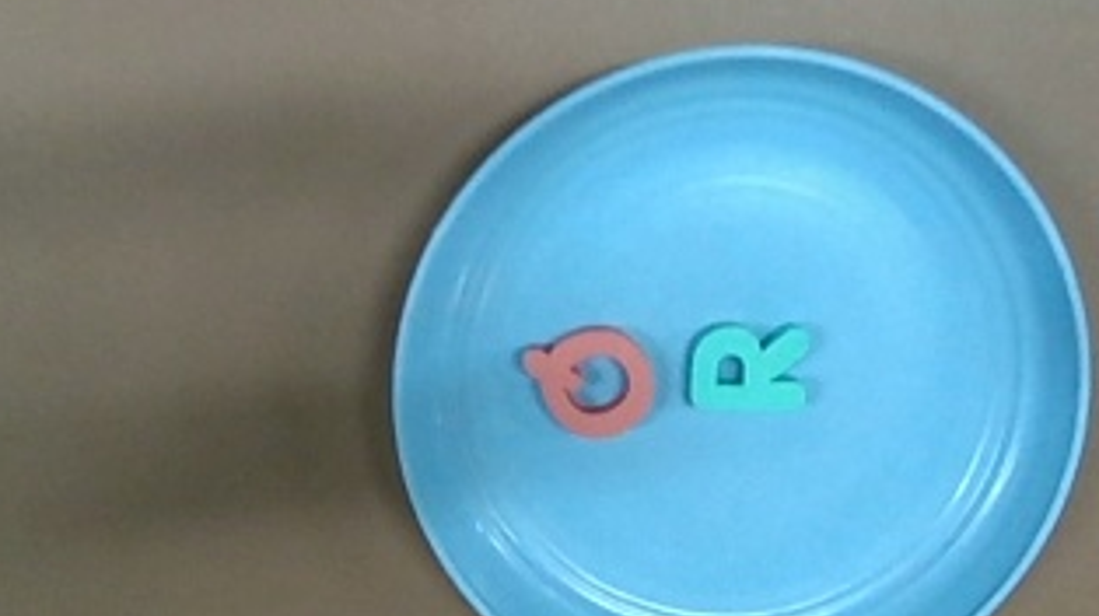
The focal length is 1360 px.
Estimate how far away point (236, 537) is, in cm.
40.5
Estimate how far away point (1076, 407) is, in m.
0.389
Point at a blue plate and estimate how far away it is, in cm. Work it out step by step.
Position in the image: (743, 376)
Opposite edges: (396, 354), (1087, 411)
Span in the image = √((1087 − 396)² + (411 − 354)²) = 693 px
True span ≈ 19.7 cm
Depth = focal length × true span ÷ span in the image = 1360 × 19.7 ÷ 693 = 38.7 cm
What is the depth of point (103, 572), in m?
0.404
